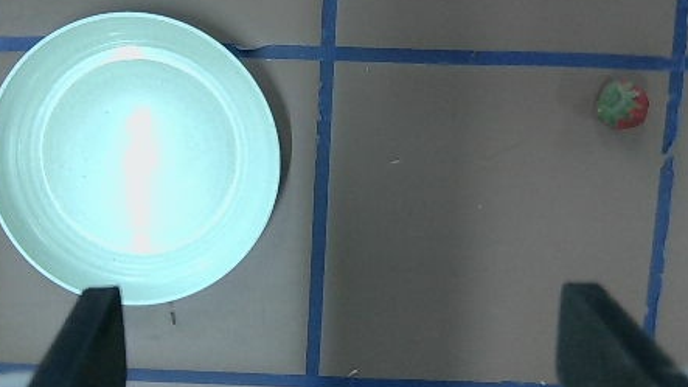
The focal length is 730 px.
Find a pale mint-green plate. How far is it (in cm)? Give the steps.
Location: (131, 140)
Opposite edges: (132, 13), (132, 303)
Span in the image = 303 − 13 = 290 px
True span ≈ 19.7 cm
Depth = focal length × true span ÷ span in the image = 730 × 19.7 ÷ 290 = 49.6 cm
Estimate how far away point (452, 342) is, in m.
0.52
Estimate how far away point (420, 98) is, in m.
0.50
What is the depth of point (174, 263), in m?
0.51
